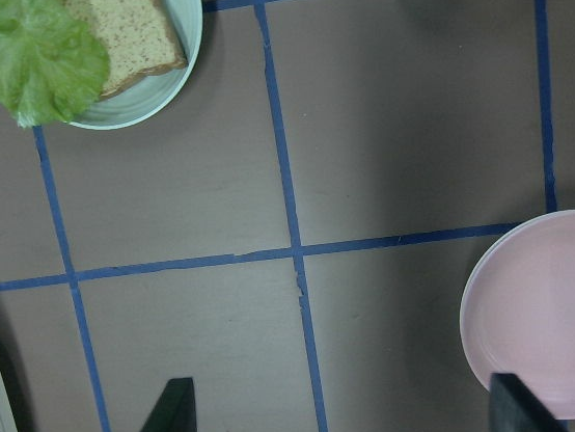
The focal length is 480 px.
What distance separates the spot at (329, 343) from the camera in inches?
19.3

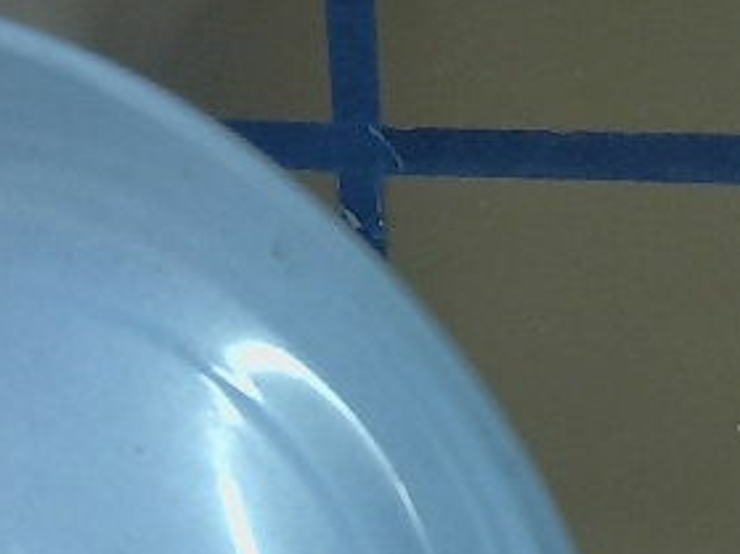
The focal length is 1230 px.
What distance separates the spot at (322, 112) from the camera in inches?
10.0

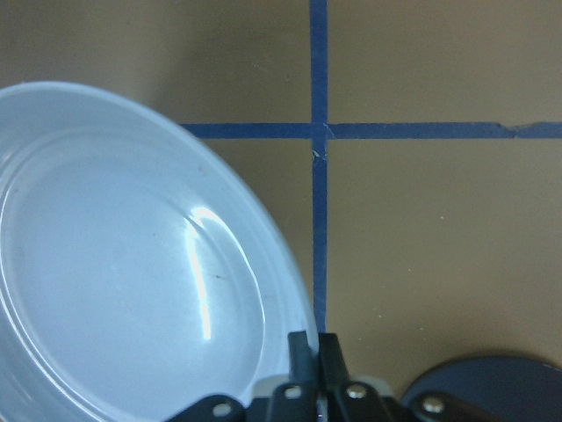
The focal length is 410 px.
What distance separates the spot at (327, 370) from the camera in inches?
5.0

